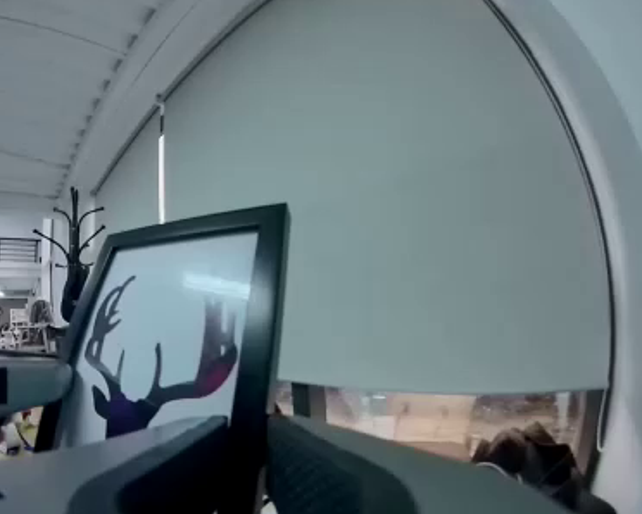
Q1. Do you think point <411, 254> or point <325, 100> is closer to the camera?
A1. Point <411, 254>

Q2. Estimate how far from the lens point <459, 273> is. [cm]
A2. 64.9 centimeters

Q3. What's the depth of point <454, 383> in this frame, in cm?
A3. 61.4 centimeters

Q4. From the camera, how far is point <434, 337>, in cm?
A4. 65.7 centimeters

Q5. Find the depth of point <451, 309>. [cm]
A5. 64.7 centimeters

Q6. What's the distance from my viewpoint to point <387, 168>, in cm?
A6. 75.9 centimeters

